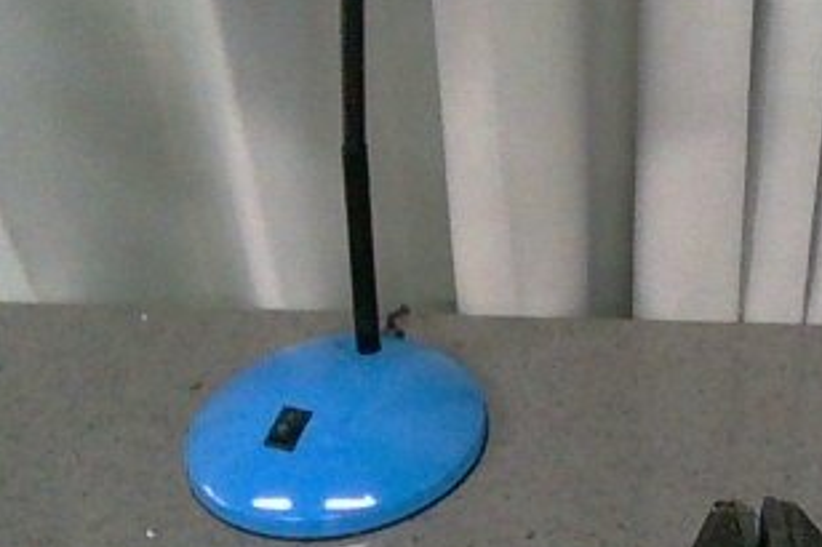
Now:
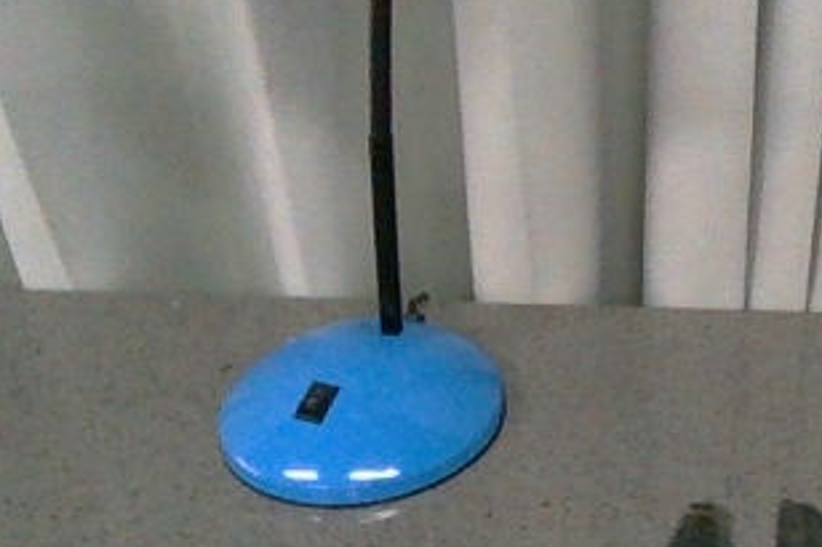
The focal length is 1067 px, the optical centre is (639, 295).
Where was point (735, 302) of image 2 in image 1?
[729, 315]
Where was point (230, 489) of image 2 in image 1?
[197, 520]
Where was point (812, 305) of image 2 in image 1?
[809, 318]
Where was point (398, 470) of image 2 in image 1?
[375, 499]
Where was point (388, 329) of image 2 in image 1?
[364, 347]
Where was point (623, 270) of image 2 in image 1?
[612, 282]
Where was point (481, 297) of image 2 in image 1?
[464, 309]
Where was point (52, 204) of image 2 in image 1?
[12, 213]
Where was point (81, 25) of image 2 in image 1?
[40, 26]
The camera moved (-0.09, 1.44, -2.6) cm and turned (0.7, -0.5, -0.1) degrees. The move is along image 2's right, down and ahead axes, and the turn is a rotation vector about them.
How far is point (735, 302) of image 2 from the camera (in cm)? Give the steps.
In image 1: (729, 315)
Lens distortion: small
With the camera's turn undone = (729, 315) rotated by (-0.7, 0.5, 0.1) degrees = (738, 328)
Shift in y = 328 - 302 = 26 px
Pixels from centre = 328 - 295 = 33 px
Depth = (focal length · move down - pixels from centre · move ahead) / shift = (1067 · 1.44 - 33 · (-2.6)) / 26 = (1536.48 - (-85.8)) / 26 = 1622.28 / 26 = 62.4 cm
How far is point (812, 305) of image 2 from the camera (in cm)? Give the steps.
In image 1: (809, 318)
Lens distortion: small
With the camera's turn undone = (809, 318) rotated by (-0.7, 0.5, 0.1) degrees = (819, 331)
Shift in y = 331 - 305 = 26 px
Pixels from centre = 331 - 295 = 36 px
Depth = (focal length · move down - pixels from centre · move ahead) / shift = (1067 · 1.44 - 36 · (-2.6)) / 26 = (1536.48 - (-93.6)) / 26 = 1630.08 / 26 = 62.7 cm
